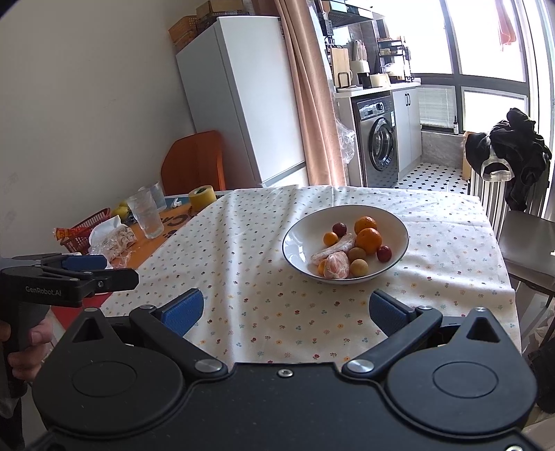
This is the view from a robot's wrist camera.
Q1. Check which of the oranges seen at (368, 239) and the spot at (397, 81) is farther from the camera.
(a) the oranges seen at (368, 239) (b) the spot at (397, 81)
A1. b

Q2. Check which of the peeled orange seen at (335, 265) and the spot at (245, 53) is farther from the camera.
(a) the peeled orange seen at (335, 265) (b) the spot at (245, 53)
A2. b

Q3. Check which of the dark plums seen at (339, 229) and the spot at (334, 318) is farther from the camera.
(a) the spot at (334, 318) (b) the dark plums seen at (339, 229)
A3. b

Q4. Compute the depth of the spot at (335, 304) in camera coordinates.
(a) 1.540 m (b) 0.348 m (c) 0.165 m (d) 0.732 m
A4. b

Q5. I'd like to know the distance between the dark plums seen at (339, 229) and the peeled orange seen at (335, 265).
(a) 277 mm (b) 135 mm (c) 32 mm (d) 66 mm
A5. b

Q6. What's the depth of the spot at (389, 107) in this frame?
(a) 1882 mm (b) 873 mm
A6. a

